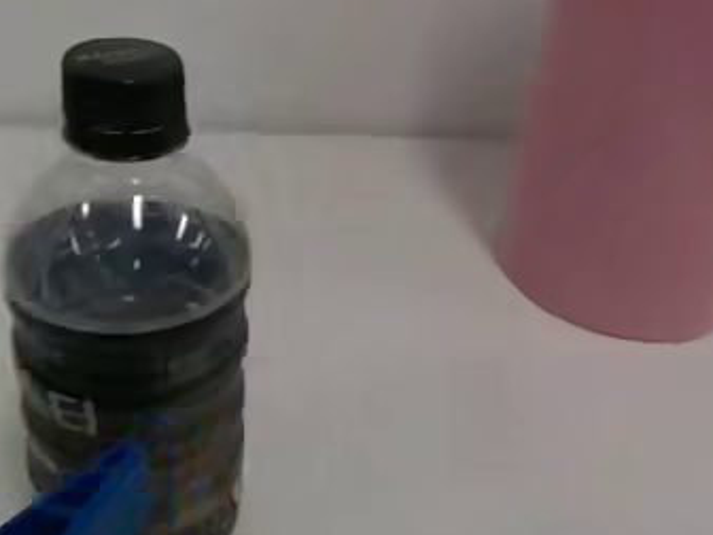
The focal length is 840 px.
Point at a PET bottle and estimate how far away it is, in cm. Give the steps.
Location: (130, 319)
Endpoints: (11, 317), (247, 317)
Apparent size = 247 - 11 = 236 px
Actual size ~ 6.4 cm
Distance from the camera = focal length * actual size / apparent size = 840 * 6.4 / 236 = 22.8 cm
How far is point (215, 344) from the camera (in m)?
0.244
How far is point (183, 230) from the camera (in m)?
0.235
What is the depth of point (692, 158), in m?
0.404
